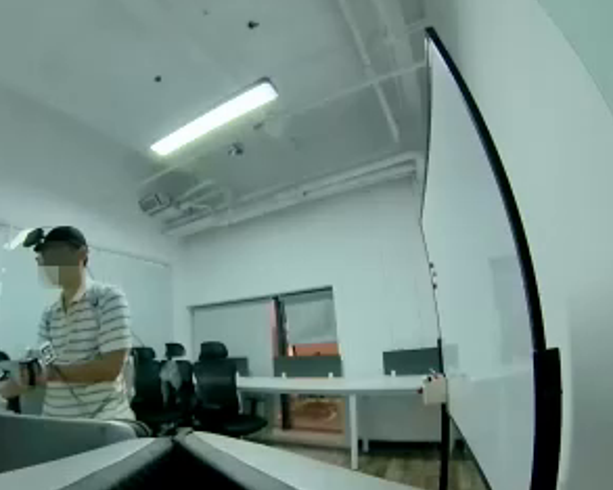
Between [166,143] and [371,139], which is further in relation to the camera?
[371,139]

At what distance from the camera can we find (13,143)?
7.429 ft

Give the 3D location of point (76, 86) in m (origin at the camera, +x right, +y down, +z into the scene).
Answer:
(-2.208, -1.749, 2.492)

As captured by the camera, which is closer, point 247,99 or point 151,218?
point 247,99

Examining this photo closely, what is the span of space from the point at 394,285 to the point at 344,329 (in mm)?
684

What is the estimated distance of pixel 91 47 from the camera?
2.170 m

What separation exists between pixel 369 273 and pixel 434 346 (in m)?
0.972

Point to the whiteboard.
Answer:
(475, 350)

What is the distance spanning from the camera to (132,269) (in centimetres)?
354.5

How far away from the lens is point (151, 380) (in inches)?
122.94

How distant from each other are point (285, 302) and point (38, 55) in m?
3.810

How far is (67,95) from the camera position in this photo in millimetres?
2534

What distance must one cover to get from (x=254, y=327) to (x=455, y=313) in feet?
10.378

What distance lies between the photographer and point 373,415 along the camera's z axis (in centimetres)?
308.9

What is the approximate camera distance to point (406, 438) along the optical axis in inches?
115.97

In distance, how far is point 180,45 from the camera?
224.3 cm

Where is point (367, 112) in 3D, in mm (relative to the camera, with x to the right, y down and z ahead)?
(731, -1468, 3630)

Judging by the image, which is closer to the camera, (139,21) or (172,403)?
(139,21)
